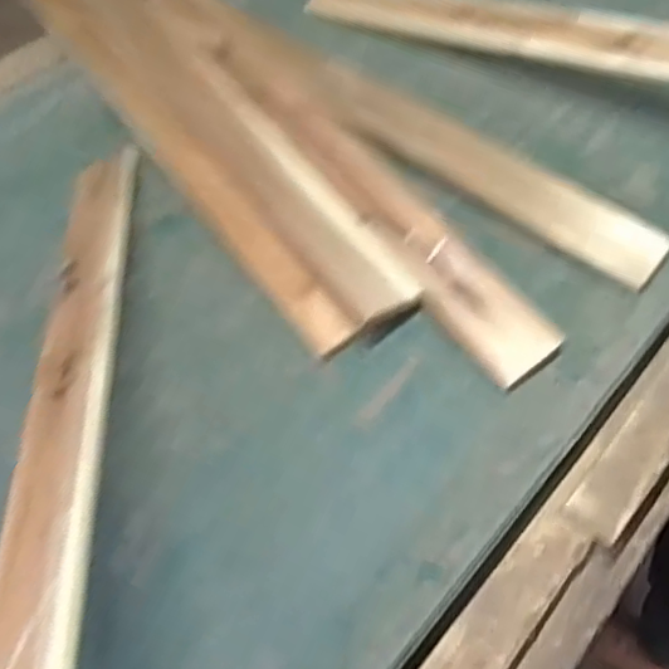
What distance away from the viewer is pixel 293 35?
3.045 feet

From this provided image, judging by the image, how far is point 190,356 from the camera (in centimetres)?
73.8

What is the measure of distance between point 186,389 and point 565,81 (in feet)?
1.907

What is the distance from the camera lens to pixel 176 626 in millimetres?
622

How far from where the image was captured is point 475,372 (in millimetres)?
690

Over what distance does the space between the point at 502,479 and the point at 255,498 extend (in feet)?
0.691

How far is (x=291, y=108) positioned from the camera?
86.9 cm

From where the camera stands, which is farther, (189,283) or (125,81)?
(125,81)

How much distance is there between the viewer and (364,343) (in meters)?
0.720

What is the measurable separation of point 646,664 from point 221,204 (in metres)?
1.018

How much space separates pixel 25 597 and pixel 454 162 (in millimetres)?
597

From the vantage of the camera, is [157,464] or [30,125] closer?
[157,464]

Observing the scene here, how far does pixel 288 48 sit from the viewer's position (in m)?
0.920

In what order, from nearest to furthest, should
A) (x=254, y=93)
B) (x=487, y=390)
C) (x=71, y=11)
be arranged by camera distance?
(x=487, y=390) < (x=254, y=93) < (x=71, y=11)

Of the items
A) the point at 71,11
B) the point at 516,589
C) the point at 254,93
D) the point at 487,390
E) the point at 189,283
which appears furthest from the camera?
the point at 71,11

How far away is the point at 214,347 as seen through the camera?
0.739 meters

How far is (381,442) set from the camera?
0.684 metres

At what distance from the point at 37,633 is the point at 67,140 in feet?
2.077

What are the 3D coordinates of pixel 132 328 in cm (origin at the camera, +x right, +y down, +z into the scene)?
(-19.7, -1.0, 76.3)

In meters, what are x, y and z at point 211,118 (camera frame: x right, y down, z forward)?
(-0.147, -0.263, 0.885)

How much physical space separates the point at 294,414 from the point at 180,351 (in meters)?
0.132

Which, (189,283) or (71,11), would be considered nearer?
(189,283)

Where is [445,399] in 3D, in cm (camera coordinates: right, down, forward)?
(10.3, 5.6, 68.5)
